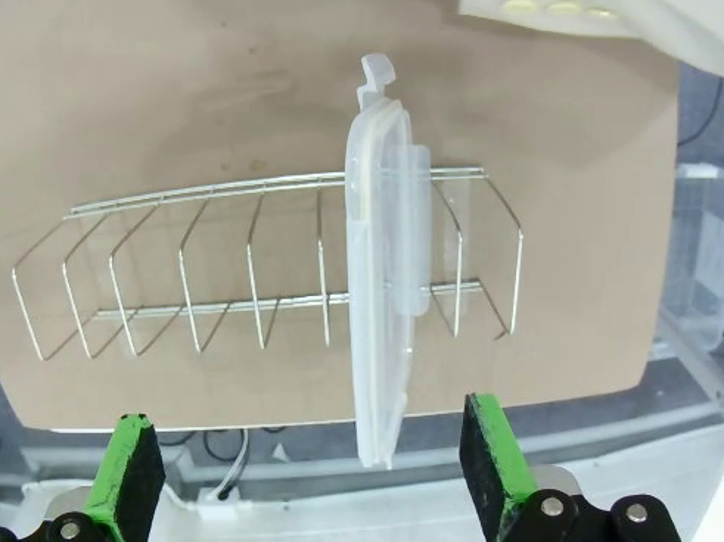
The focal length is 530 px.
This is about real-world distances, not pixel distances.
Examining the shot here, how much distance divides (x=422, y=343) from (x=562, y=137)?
18.8 cm

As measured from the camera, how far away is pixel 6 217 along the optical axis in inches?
14.15

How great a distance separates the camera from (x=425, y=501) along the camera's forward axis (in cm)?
152.4

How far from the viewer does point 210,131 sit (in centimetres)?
34.6

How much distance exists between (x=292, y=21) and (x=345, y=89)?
0.057 meters

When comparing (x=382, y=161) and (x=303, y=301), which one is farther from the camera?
(x=303, y=301)

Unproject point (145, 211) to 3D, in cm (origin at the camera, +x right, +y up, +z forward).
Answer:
(-15.5, 4.4, 36.3)

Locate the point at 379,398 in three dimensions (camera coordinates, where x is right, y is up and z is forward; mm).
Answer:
(9, -59, 243)

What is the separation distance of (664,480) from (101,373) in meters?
1.665

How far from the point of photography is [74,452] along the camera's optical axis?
5.153 ft

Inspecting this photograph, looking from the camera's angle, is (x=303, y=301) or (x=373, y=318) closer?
(x=373, y=318)

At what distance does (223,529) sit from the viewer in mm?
1463

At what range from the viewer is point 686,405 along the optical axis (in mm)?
1612

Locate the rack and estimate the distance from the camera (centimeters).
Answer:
(218, 267), 38.3 centimeters

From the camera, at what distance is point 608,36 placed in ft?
1.057

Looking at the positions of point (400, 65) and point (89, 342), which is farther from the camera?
point (89, 342)

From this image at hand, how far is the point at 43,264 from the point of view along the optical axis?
376 mm

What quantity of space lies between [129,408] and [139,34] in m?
0.311
